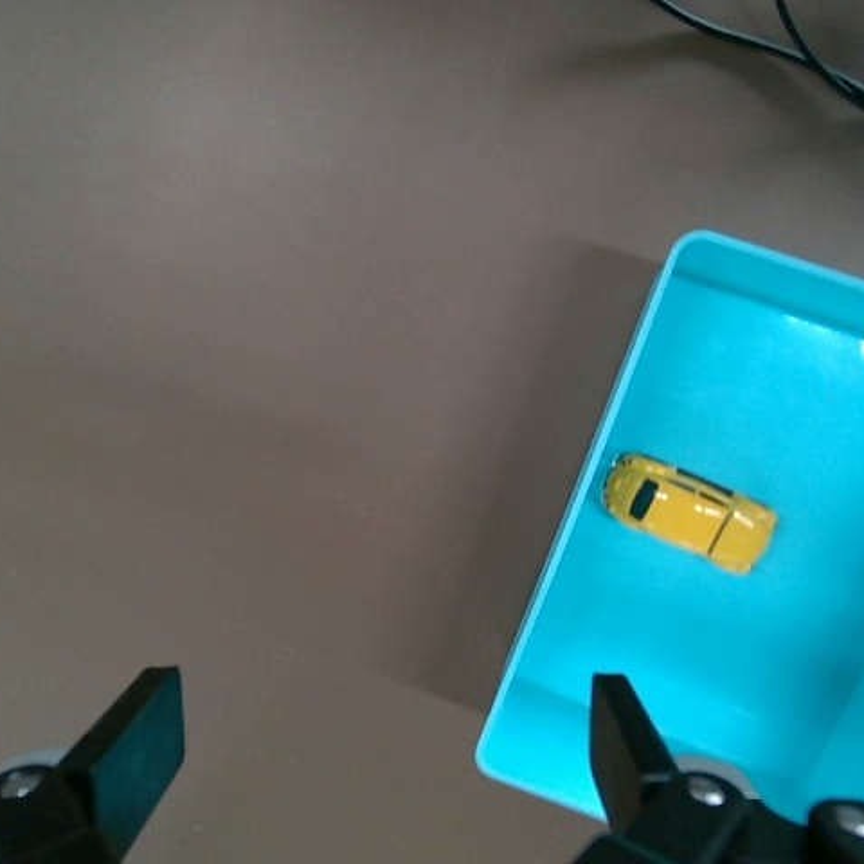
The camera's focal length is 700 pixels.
In the real world, how wide is the yellow beetle car? Use m. Answer in JSON.
Answer:
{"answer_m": 0.04}
how far away is the yellow beetle car at x=690, y=513 from the turquoise bin at x=810, y=684
Use m. Answer in JSON.
Answer:
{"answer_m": 0.16}
What is the depth value of the yellow beetle car? Use m. Answer in JSON.
Answer:
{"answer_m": 0.42}
How long is the yellow beetle car? Use m. Answer in JSON.
Answer:
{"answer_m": 0.10}
